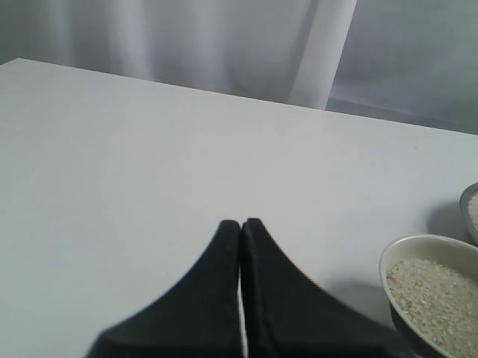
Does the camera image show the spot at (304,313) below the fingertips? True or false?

True

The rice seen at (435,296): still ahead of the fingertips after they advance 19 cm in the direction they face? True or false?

False

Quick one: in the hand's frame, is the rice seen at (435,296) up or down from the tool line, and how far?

13.4 cm down

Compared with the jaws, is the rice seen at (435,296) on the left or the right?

right

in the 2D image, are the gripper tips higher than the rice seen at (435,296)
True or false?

True

